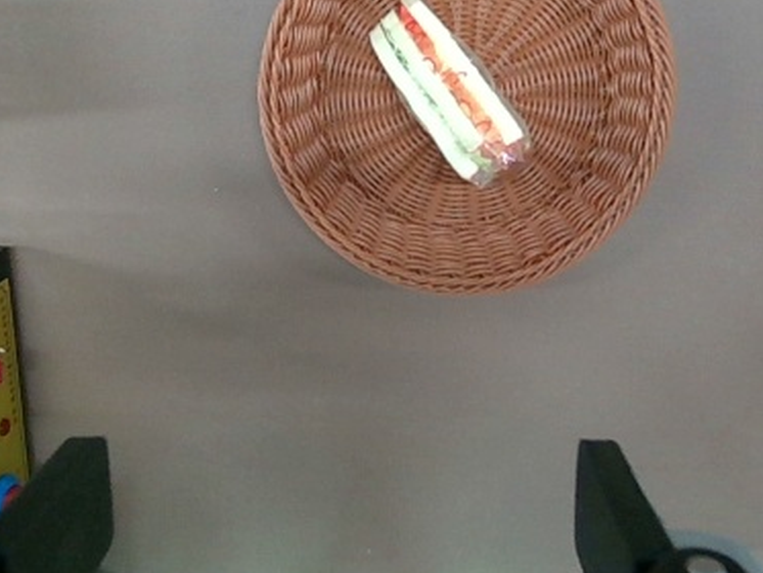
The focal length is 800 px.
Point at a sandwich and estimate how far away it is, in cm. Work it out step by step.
Position in the image: (446, 91)
Edge pixels: (413, 114), (477, 66)
Apparent size = √((477 − 413)² + (114 − 66)²) = 80 px
Physical size ≈ 5.2 cm
Depth = focal length × physical size / apparent size = 800 × 5.2 / 80 = 52.0 cm
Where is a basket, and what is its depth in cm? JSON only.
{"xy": [363, 207], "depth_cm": 61.4}
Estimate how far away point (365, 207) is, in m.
0.615
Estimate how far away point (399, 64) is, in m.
0.546
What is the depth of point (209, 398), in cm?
67.9
